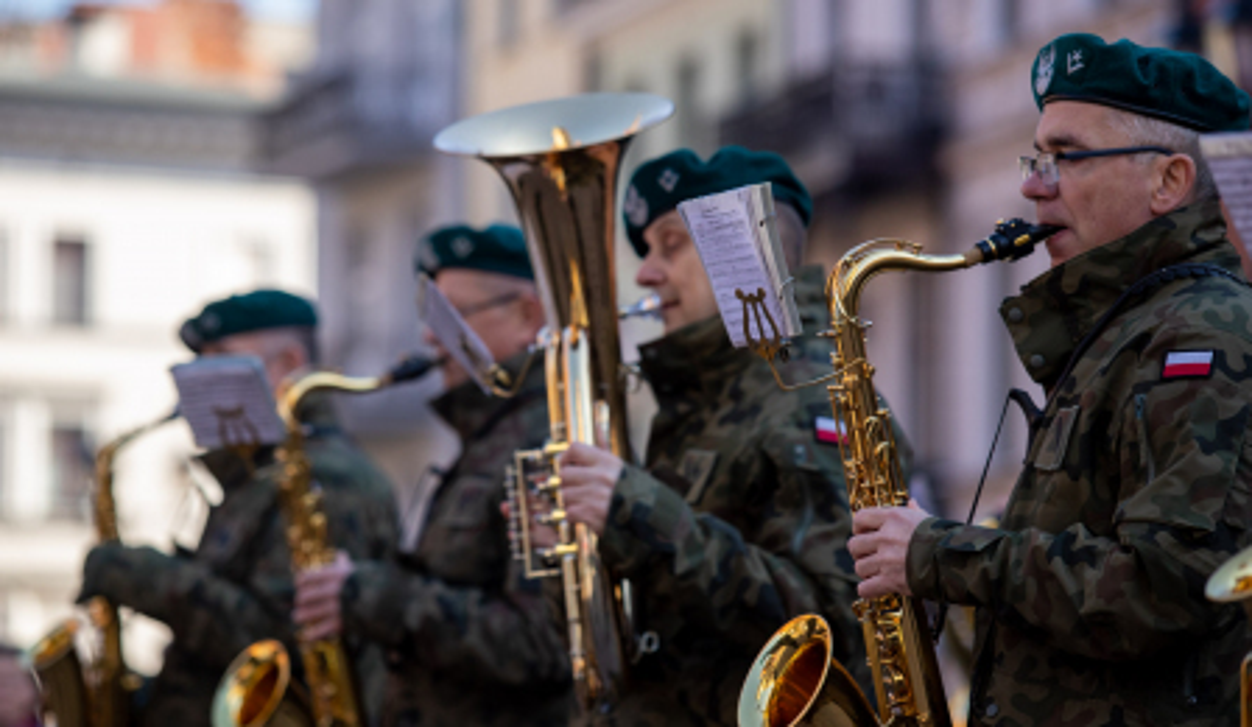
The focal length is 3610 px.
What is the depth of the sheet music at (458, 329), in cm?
1007.6
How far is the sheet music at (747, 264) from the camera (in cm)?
732.6
